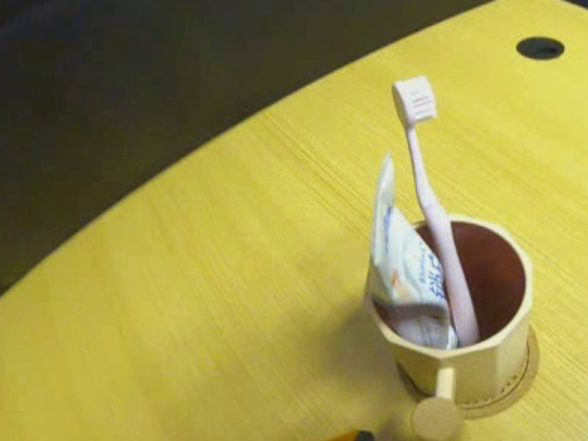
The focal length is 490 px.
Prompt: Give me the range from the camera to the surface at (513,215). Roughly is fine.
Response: 34 centimeters

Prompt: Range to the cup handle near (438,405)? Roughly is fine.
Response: 17 centimeters

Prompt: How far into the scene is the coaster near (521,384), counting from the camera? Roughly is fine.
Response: 25 centimeters

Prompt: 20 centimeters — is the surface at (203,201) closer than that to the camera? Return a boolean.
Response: false

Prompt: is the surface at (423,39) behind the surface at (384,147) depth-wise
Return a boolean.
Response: true

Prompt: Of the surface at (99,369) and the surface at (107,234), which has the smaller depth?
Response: the surface at (99,369)

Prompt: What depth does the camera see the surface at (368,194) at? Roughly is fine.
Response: 39 centimeters

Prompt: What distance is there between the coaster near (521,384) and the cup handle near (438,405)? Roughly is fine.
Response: 12 centimeters

